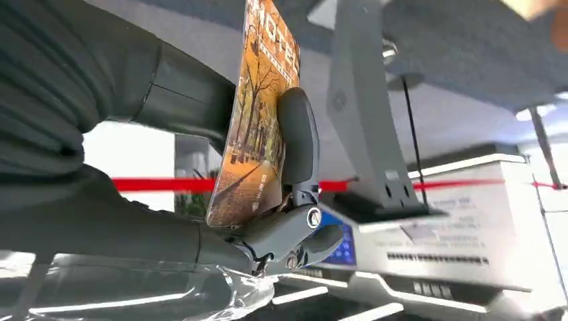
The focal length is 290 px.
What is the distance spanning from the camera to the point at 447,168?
16.917 feet

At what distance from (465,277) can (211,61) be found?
17.242 feet

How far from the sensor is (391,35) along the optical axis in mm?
1696

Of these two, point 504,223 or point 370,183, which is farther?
point 504,223

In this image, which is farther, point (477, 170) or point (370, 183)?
point (477, 170)

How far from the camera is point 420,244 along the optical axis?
546.4 centimetres

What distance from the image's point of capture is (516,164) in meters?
4.783

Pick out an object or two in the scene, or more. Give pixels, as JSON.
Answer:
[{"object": "card", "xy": [258, 114]}]

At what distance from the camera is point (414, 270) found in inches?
218.17

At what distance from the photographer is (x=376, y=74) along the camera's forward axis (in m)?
1.263

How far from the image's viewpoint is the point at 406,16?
1546mm

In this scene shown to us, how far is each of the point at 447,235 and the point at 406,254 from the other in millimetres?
944

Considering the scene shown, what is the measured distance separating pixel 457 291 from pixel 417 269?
29.30 inches

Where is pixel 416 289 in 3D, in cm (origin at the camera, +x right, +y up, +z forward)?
(251.6, -241.5, 546.8)

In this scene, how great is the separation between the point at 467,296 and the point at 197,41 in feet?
18.193

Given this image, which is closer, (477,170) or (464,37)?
(464,37)

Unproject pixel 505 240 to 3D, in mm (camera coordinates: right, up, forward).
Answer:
(3375, -1194, 4384)

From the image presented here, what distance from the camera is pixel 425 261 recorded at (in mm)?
5367
